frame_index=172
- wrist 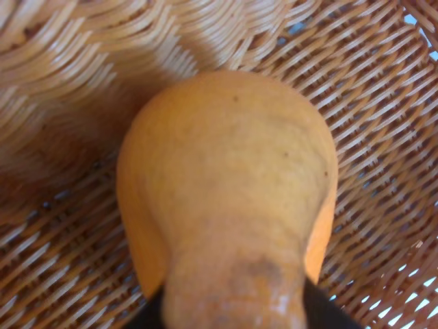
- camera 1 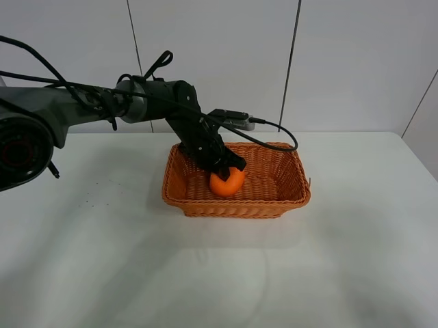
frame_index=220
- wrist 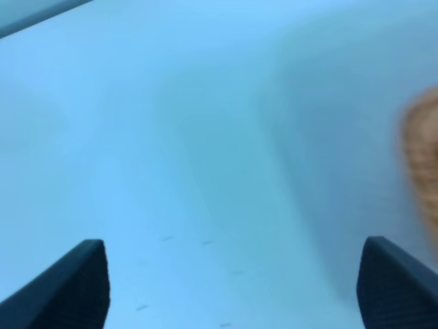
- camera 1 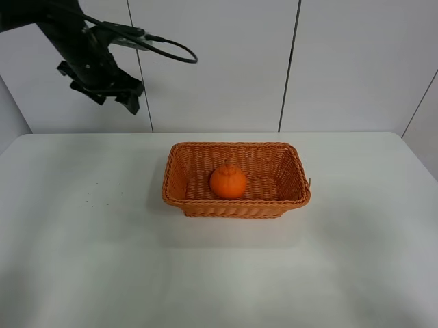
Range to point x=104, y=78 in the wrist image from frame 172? 11.8cm
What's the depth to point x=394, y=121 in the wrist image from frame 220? 32.0cm
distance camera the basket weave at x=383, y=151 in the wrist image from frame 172 18.8cm
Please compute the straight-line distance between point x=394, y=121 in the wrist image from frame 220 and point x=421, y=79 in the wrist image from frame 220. 3.8cm
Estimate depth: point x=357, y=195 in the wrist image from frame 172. 18.7cm
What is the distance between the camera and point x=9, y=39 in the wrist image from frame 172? 8.8cm
